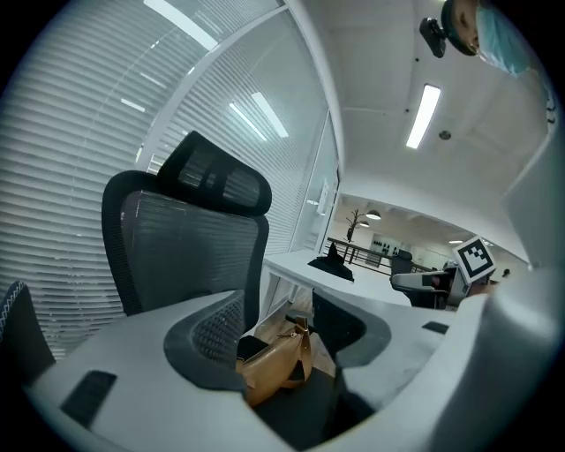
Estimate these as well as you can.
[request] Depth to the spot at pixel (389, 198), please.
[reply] ~2.643 m
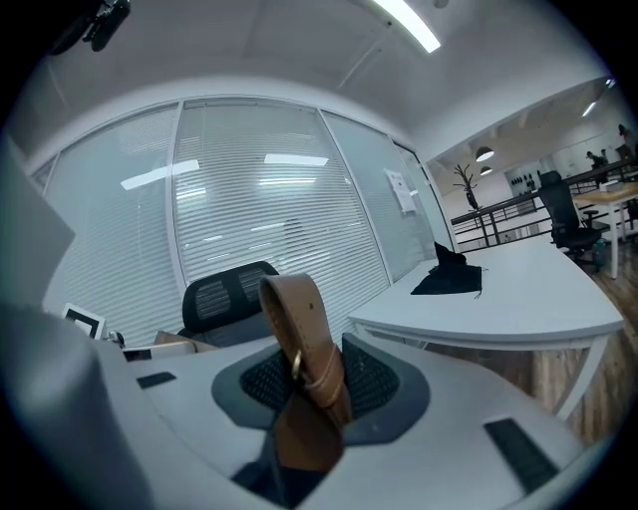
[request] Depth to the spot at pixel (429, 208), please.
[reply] ~1.756 m
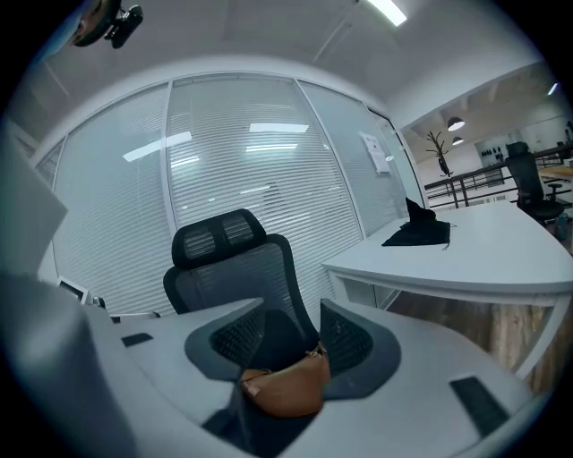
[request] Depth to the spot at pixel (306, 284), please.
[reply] ~0.719 m
